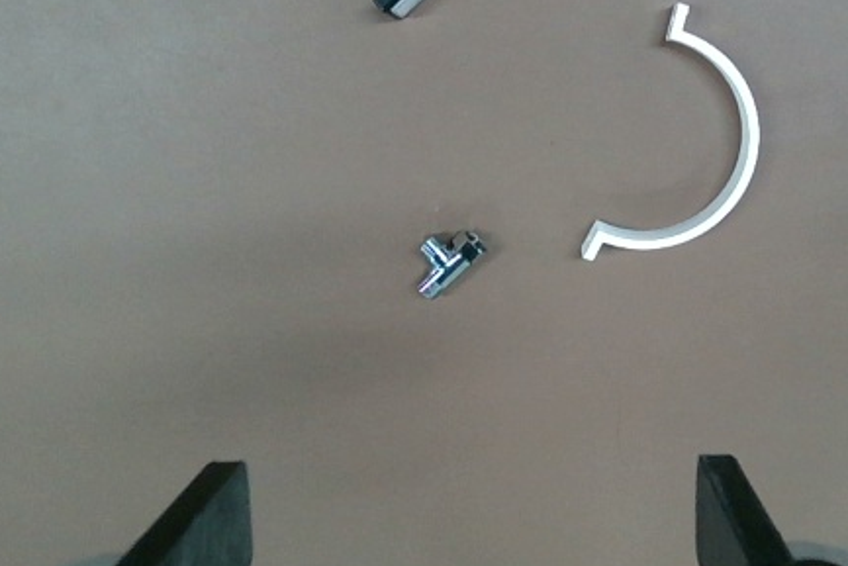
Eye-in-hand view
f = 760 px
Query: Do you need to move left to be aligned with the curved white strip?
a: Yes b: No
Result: b
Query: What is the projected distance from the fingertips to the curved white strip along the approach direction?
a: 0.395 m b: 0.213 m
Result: a
